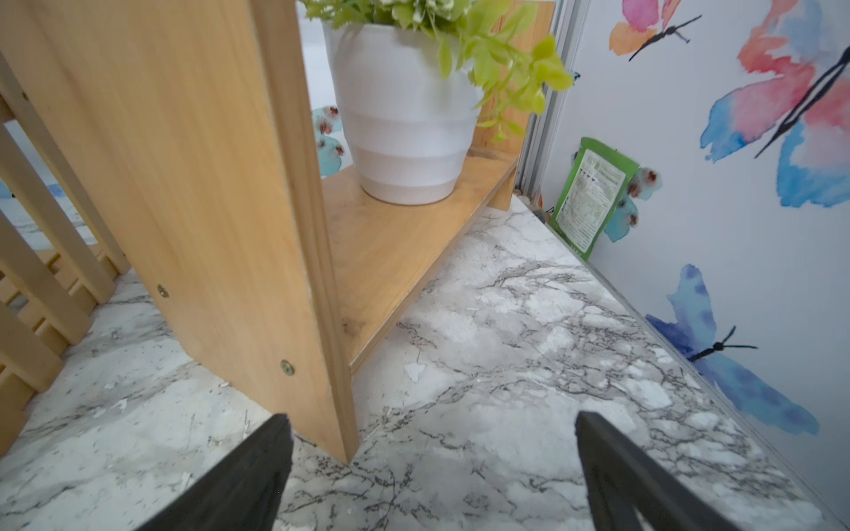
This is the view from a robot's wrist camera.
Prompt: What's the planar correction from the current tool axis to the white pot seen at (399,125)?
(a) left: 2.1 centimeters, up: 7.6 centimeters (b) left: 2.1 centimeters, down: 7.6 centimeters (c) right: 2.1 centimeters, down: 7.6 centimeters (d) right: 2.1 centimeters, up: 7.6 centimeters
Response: (a)

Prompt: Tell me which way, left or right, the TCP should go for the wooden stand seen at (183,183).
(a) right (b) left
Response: (b)

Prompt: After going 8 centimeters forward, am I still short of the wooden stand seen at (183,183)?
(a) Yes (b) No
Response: (b)

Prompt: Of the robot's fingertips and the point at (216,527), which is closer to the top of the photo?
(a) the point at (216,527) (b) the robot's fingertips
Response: (b)

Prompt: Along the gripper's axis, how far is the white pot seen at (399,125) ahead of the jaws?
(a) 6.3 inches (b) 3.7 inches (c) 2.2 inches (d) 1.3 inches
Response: (a)

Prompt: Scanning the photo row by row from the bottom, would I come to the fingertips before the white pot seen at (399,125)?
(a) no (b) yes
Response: (b)

